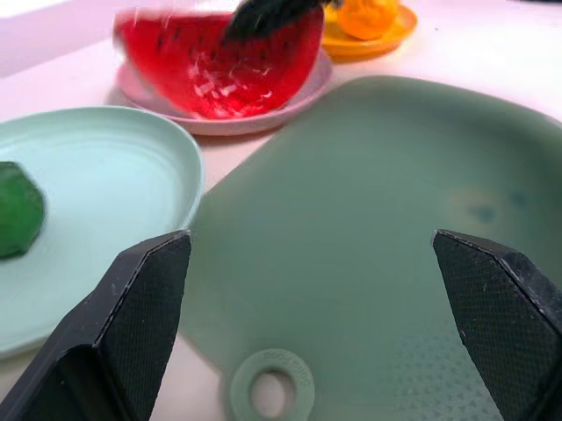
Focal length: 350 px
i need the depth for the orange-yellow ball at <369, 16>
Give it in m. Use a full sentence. In this image, the depth of the orange-yellow ball at <369, 16> is roughly 0.371 m.
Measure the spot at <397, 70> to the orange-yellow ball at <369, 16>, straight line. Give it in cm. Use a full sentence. A string stretched from the spot at <397, 70> to the orange-yellow ball at <369, 16> would measure 7.5 cm.
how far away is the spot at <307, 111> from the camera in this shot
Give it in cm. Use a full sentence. From the lens, the spot at <307, 111> is about 28.5 cm away.
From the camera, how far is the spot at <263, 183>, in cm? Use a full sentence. Relative to the camera, the spot at <263, 183> sits at a depth of 22.8 cm.
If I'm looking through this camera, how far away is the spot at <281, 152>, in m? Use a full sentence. The z-distance from the camera to the spot at <281, 152> is 0.251 m.
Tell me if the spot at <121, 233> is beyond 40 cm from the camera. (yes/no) no
